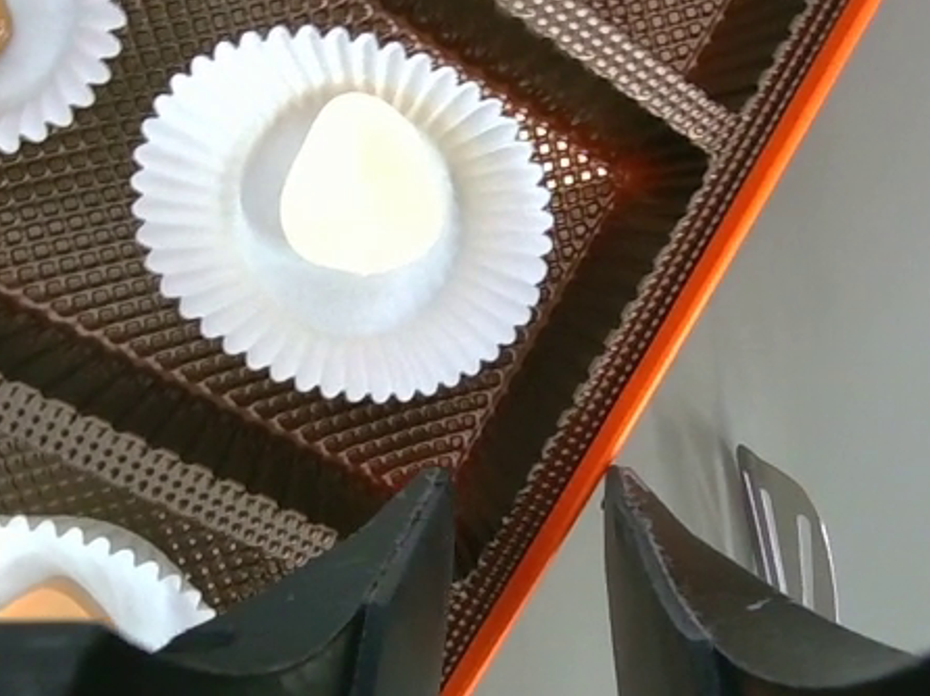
What's the depth to the white paper cup at pixel (397, 332) in inches? Reply in plain English.
Answer: The depth is 6.5 inches.
Determine the physical width of the white paper cup at pixel (397, 332). [inches] Reply in plain English.
Answer: My estimate is 3.2 inches.
